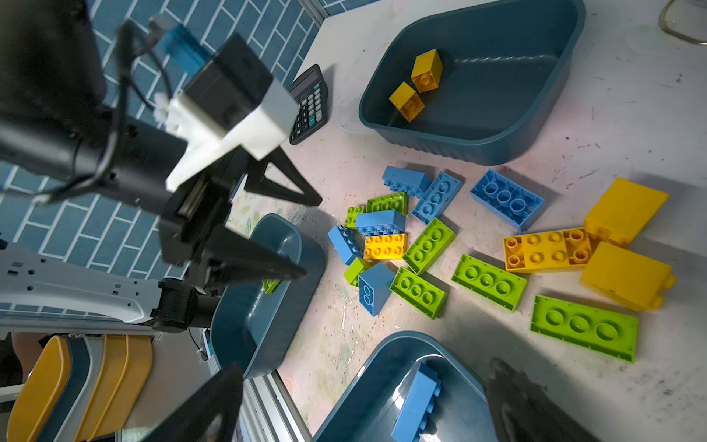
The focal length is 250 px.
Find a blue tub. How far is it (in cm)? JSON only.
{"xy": [504, 45], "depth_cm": 31.9}
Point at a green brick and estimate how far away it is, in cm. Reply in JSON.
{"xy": [595, 329], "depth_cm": 19.5}
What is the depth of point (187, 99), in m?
0.12
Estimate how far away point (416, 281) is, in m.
0.30
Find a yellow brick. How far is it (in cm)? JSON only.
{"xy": [624, 275], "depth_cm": 18.2}
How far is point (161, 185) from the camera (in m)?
0.16
